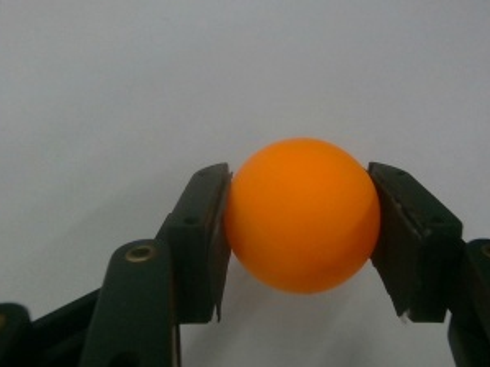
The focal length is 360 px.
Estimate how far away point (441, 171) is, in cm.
17.5
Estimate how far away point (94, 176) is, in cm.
14.2
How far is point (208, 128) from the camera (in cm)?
16.4
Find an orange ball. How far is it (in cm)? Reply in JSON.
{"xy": [303, 202], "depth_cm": 6.7}
